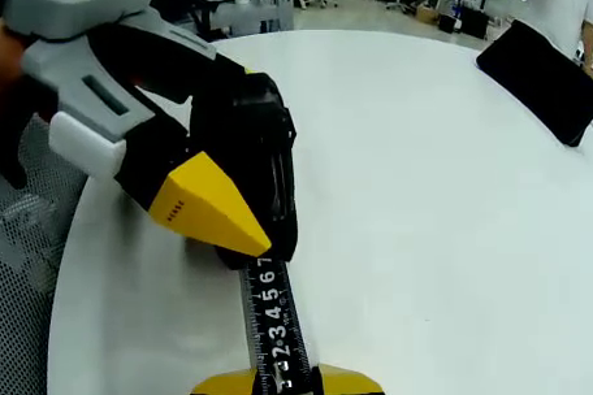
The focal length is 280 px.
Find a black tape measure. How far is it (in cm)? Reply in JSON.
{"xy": [275, 335], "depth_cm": 12.3}
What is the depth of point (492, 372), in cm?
10.9
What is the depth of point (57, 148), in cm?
7.4
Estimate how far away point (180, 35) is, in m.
0.123
